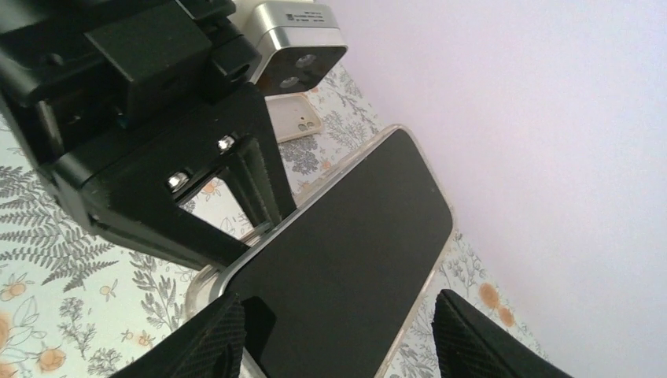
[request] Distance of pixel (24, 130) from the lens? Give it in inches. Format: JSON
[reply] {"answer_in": 3}
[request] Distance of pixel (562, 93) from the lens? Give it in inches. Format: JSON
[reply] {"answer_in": 16}
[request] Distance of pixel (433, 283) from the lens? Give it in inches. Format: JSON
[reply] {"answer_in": 20}
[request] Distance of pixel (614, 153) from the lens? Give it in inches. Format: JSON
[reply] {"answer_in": 15}
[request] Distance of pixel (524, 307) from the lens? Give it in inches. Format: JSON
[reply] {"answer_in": 21}
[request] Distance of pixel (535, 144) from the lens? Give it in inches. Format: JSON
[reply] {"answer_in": 18}
